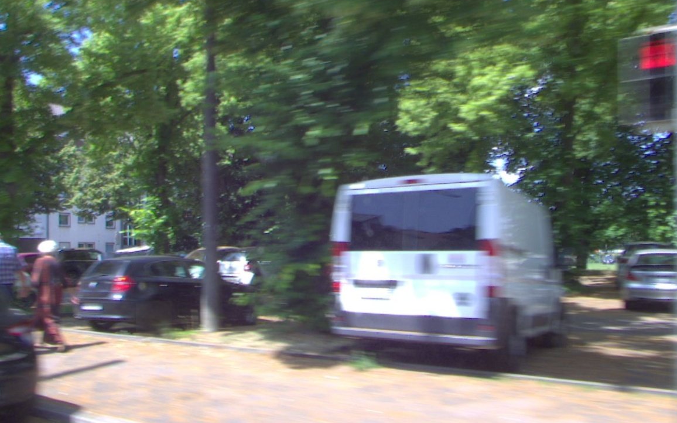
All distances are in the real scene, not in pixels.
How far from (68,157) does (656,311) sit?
105 feet

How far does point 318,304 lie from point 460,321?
2.69 m

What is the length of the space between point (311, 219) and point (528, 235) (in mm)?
3042

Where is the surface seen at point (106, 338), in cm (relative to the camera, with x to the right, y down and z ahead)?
(-384, 202, 928)

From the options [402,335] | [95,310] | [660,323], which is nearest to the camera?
[402,335]

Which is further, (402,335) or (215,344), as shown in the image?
(215,344)

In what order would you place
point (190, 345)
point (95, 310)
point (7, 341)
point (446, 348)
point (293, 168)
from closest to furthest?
point (7, 341) < point (446, 348) < point (293, 168) < point (190, 345) < point (95, 310)

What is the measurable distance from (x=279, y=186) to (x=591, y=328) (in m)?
7.10

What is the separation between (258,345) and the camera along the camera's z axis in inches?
319

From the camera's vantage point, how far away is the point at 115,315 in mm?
9842

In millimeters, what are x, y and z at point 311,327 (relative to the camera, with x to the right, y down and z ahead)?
(-404, 1680, 8579)

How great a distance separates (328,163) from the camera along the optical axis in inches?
300

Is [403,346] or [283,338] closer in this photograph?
[403,346]

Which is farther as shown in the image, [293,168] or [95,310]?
[95,310]

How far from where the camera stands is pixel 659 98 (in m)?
3.71

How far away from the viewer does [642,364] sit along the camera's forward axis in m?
7.75

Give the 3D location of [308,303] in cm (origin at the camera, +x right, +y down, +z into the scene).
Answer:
(-45, 133, 857)

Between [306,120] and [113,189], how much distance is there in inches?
1454

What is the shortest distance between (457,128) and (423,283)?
10090 mm

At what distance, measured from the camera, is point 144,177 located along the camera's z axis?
2702cm

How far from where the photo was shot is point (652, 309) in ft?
46.9

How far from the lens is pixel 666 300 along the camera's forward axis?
13212 mm

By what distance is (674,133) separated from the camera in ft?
12.2
